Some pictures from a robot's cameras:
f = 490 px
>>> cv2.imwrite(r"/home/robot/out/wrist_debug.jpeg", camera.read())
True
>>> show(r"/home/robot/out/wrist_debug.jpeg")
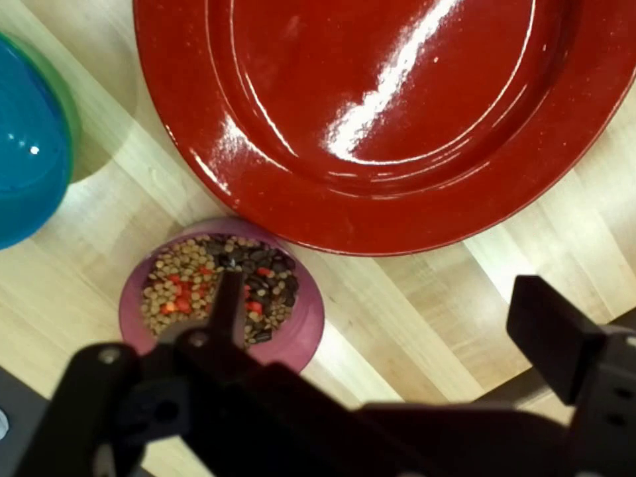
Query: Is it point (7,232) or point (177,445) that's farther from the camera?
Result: point (177,445)
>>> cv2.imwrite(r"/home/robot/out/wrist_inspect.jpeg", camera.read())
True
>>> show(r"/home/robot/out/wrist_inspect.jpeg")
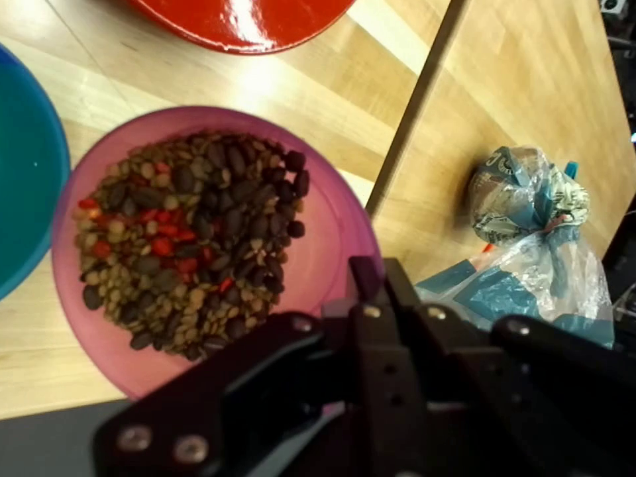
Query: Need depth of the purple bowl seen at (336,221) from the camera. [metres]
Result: 0.185
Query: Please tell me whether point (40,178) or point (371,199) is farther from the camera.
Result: point (371,199)
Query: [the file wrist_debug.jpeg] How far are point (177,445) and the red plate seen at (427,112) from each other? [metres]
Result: 0.303
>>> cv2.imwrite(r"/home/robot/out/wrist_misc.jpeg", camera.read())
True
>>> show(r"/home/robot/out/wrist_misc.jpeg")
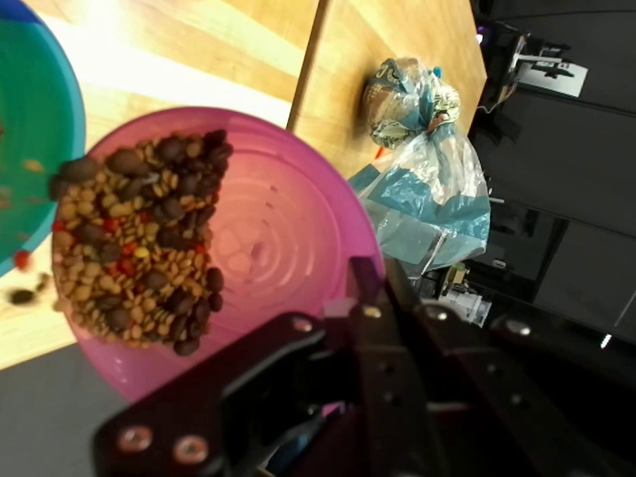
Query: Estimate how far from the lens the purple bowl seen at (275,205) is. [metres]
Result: 0.190
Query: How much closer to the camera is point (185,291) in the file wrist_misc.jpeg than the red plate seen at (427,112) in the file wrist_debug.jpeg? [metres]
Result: 0.093
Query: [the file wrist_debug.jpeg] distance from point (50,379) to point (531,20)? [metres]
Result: 0.377
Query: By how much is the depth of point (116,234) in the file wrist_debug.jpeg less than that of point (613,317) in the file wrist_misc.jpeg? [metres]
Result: 4.783
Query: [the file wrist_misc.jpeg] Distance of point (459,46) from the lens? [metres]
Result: 1.156
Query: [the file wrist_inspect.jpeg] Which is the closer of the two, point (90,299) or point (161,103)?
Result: point (90,299)
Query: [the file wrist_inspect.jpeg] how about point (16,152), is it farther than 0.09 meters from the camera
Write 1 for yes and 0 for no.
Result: 1
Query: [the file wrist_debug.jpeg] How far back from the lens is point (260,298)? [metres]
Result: 0.305
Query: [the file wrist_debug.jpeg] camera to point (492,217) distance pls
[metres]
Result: 0.290
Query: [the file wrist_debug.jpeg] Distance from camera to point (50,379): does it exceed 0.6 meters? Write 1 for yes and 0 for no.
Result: 0
